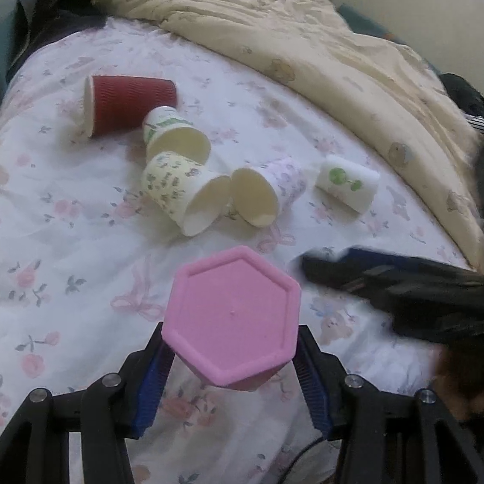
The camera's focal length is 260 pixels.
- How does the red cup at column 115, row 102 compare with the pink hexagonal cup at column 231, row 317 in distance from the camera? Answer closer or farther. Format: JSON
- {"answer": "farther"}
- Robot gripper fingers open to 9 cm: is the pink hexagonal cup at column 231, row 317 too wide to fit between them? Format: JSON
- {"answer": false}
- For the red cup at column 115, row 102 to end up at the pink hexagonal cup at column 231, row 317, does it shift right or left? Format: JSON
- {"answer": "right"}
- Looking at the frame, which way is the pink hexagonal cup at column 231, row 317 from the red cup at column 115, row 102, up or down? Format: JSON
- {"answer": "down"}
